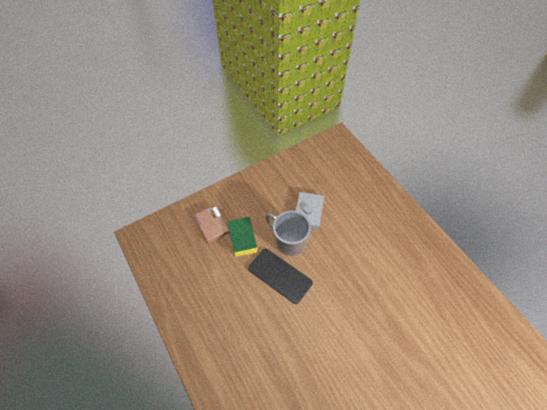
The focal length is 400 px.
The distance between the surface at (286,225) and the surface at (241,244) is 131 mm.
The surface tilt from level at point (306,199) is 0°.
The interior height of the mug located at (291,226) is 87 mm.
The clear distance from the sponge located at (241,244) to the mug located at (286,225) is 40 mm.
